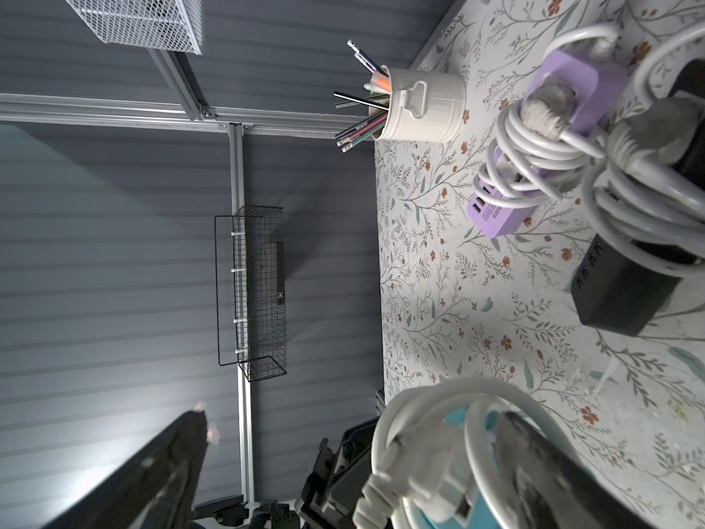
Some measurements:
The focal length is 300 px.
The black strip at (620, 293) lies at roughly 8 inches from the camera.
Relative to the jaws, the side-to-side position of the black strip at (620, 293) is 7 inches to the right.
